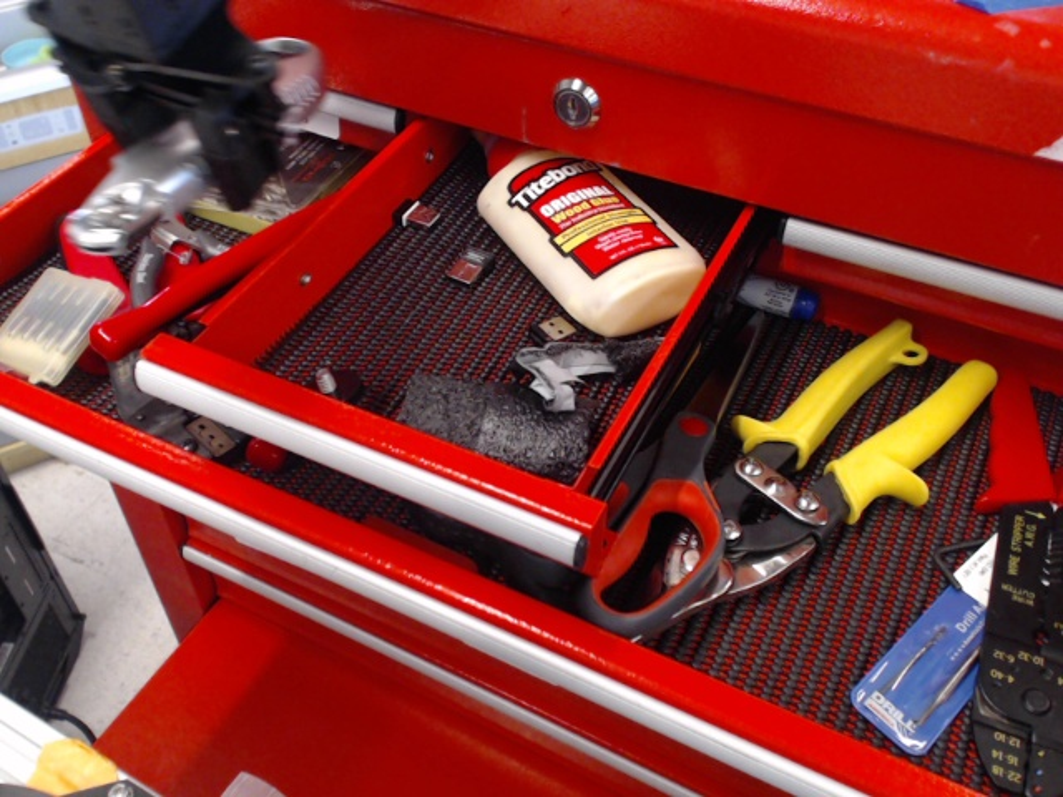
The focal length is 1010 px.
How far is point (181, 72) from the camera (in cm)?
32.7
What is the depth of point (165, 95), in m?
0.351
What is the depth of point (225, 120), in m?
0.337
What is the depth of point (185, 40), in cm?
33.3
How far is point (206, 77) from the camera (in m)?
0.325
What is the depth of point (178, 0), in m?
0.324
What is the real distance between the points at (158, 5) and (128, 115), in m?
0.060
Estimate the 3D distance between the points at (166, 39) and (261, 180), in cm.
6.8
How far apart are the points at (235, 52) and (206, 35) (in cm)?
1.4
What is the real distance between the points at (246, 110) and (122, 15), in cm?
4.6
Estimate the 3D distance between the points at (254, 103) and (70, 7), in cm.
7.4
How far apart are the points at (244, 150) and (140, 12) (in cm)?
5.6
